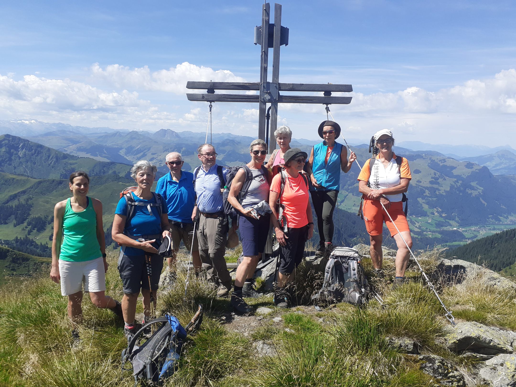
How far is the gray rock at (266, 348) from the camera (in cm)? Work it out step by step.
Edges: (253, 344), (277, 354)
Physical span ≈ 34.0 cm
Span in pixels = √((277 - 253)² + (354 - 344)²) = 26 px
Focal length ≈ 310 px
Depth = focal length × physical span / span in pixels = 310 × 34.0 / 26 = 405.4 cm
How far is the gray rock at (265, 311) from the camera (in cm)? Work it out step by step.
Edges: (255, 310), (273, 310)
Physical span ≈ 30.2 cm
Span in pixels = 273 - 255 = 18 px
Depth = focal length × physical span / span in pixels = 310 × 30.2 / 18 = 520.1 cm
